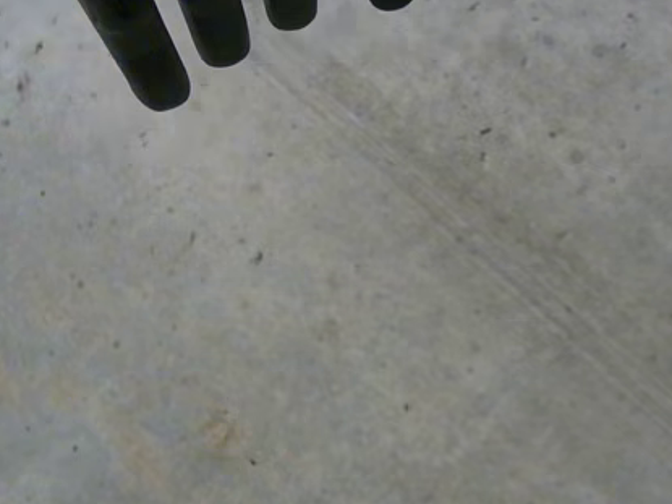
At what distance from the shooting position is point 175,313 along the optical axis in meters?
0.53

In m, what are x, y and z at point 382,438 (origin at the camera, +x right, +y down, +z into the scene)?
(0.036, 0.140, 0.479)

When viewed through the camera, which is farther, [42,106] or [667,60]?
[42,106]

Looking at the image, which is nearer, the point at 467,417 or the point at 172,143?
the point at 467,417

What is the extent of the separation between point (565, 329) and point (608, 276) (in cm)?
5.6

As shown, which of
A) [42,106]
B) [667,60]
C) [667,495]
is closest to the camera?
[667,495]

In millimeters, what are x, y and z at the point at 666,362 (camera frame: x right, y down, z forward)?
(252, 84, 460)

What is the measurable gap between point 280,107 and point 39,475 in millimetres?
351

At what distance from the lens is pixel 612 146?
0.51m

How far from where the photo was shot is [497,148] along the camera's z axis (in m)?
0.53

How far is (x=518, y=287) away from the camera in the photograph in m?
0.49

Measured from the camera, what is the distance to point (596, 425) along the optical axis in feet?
1.50

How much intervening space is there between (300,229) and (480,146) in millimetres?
166

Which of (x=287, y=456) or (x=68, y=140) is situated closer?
(x=287, y=456)

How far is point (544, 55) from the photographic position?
0.54 metres

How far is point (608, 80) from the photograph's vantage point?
52.7cm

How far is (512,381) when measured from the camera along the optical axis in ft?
1.56

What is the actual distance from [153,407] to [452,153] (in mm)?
316

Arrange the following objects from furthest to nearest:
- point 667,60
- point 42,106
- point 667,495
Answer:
1. point 42,106
2. point 667,60
3. point 667,495

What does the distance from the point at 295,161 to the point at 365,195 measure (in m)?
0.07

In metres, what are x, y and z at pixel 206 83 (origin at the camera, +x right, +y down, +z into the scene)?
(-0.115, -0.151, 0.585)

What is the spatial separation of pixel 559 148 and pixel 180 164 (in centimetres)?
32.5

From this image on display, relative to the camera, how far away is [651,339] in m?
0.47
